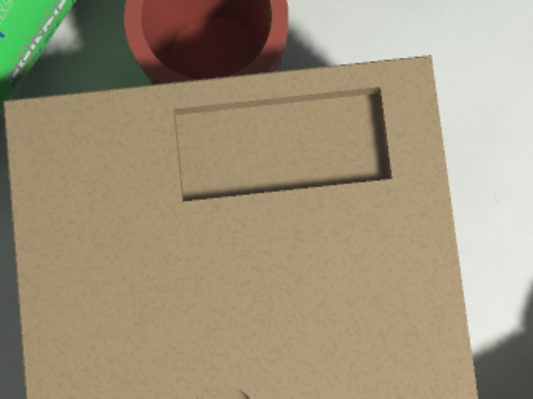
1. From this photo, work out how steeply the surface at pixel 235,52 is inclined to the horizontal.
0°.
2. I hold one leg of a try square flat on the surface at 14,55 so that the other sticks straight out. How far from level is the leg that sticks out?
10°.
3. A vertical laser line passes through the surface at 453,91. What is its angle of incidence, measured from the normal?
0°.
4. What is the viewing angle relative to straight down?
10°.
